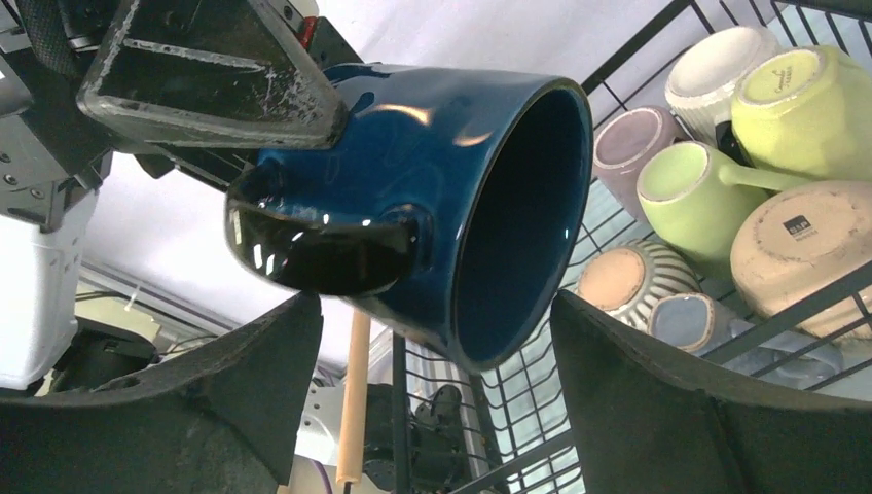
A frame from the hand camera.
fingertips to the rack seen at (504, 409), forward component along the gripper's pointing direction only?
9.1 centimetres

How far is the handle seen at (350, 463) laterally from where the fingertips are?
6.5 centimetres left

The rack seen at (504, 409) sits on which side of the fingers, left or right?
right

Hey, is the dark label seen at (797, 225) within 20 centimetres of your fingertips right now? Reply YES or NO.
NO

For the dark blue cup seen at (415, 220), what's the left/right correction for the gripper?
0.4 centimetres left

